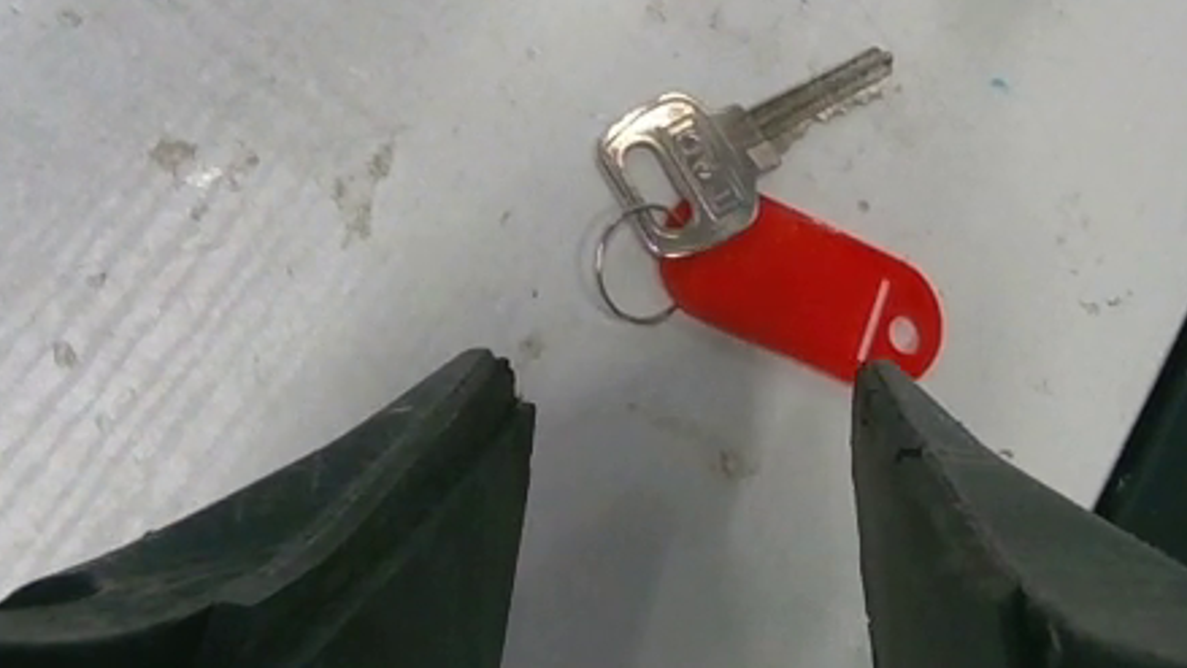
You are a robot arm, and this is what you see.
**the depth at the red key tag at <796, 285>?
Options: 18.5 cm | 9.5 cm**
18.5 cm

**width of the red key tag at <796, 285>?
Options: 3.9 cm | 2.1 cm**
2.1 cm

